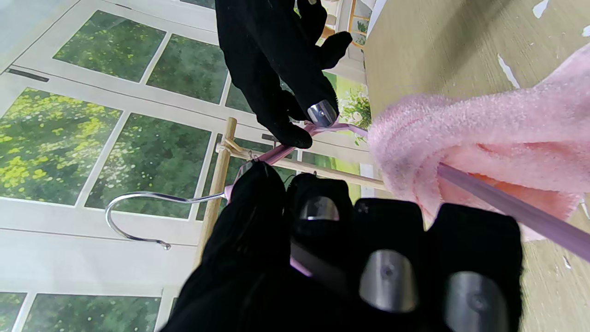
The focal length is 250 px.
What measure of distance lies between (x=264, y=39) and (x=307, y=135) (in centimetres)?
9.3

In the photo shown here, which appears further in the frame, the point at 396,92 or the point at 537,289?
the point at 396,92

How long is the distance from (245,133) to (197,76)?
0.688 ft

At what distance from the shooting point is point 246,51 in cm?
17.3

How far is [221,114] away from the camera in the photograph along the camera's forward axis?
25.61 inches

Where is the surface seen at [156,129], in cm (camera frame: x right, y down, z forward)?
(-33.4, -8.7, 57.4)

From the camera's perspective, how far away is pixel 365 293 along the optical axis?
76 millimetres

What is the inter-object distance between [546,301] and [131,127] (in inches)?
28.79

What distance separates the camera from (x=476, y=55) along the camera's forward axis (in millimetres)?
375

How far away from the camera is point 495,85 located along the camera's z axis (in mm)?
338

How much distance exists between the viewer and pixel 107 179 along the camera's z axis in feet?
1.584

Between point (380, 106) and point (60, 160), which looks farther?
point (380, 106)

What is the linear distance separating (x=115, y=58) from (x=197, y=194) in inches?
16.23

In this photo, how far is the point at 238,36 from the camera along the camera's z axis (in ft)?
0.548

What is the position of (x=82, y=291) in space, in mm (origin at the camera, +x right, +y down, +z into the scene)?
(-362, 205, 410)

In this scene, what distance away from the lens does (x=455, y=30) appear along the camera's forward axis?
0.425 metres

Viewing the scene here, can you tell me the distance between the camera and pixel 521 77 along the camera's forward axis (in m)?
0.307

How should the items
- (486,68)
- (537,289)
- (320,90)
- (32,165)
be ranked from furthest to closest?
(32,165) > (486,68) > (537,289) > (320,90)

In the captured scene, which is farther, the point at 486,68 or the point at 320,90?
the point at 486,68

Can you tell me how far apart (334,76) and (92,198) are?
0.756m

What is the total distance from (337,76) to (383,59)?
0.799 feet

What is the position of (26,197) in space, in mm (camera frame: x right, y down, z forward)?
(-466, 52, 419)

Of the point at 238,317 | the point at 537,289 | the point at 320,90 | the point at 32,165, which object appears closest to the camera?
the point at 238,317
